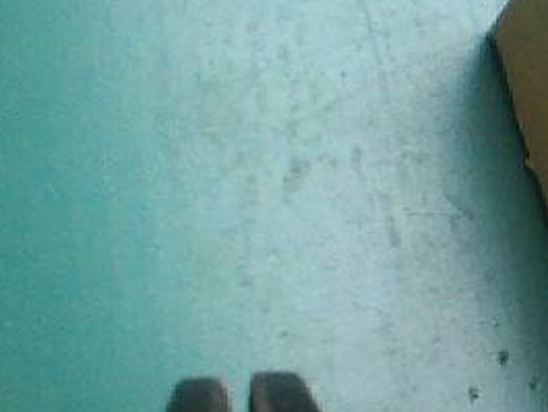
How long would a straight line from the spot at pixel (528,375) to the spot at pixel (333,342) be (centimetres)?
5.3 cm
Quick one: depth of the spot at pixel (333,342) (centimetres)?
28.1 cm
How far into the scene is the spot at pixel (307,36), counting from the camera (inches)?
12.0 in
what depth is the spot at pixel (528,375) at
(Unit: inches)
11.1 in
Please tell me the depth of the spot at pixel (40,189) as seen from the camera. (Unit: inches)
11.2 in
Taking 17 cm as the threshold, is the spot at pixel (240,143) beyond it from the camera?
yep
